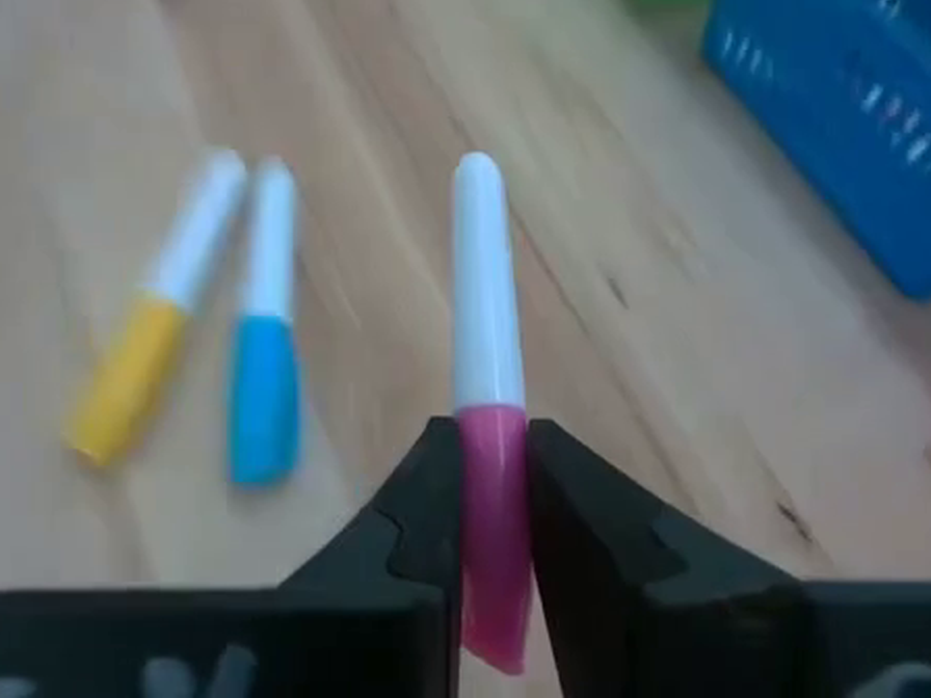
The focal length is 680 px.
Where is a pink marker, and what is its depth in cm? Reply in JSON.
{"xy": [489, 404], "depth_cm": 10.6}
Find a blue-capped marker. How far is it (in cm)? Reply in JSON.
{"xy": [267, 404], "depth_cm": 14.7}
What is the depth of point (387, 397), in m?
0.165
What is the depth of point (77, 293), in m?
0.162
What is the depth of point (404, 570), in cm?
6.1
